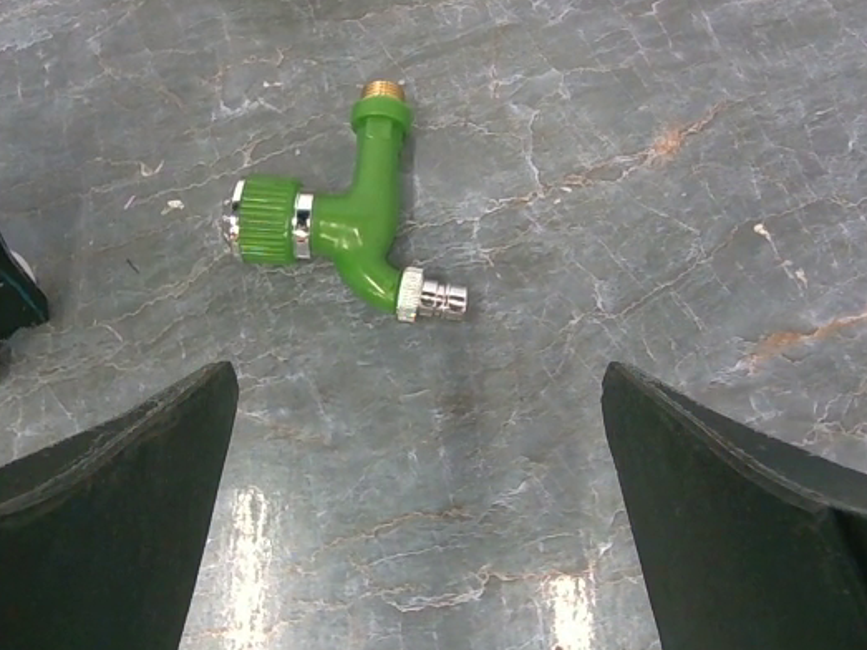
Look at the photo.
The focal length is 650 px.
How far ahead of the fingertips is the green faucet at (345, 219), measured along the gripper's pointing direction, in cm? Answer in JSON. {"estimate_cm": 11.5}
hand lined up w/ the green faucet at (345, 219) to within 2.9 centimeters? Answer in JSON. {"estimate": false}
